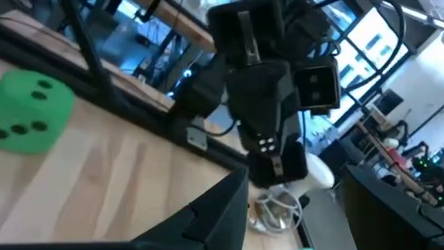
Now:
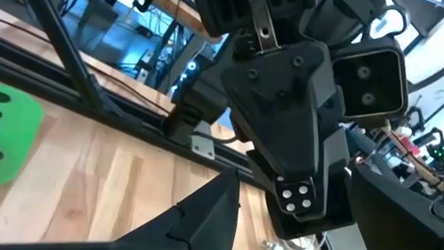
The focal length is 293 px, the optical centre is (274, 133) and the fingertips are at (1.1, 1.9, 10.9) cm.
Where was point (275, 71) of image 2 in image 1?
[256, 77]
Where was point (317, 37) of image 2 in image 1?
[285, 51]
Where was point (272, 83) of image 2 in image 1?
[254, 84]
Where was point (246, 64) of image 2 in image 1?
[238, 72]
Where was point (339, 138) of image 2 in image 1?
[295, 120]
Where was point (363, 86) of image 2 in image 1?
[313, 87]
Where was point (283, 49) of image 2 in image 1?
[262, 63]
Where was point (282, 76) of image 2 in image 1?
[260, 80]
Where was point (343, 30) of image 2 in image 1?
[302, 47]
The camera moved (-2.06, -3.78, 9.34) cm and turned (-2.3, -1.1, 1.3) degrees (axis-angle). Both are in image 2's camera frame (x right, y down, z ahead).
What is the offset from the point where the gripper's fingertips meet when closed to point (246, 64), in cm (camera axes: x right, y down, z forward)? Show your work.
Match in image 1: (238, 72)
Lens distortion: too large to triangulate
Depth by eye ≈ 15.0 cm
Right of the camera = (x - centre x) · depth / focal length = (246 - 274) · 15.0 / 293 = -1.4 cm
Down from the camera = (y - centre y) · depth / focal length = (64 - 133) · 15.0 / 293 = -3.5 cm
Offset = (right, down, depth) - fingertips = (-1.4, -3.5, 15.0) - (1.1, 1.9, 10.9) = (-2.5, -5.4, 4.1) cm
Between the fingers? no
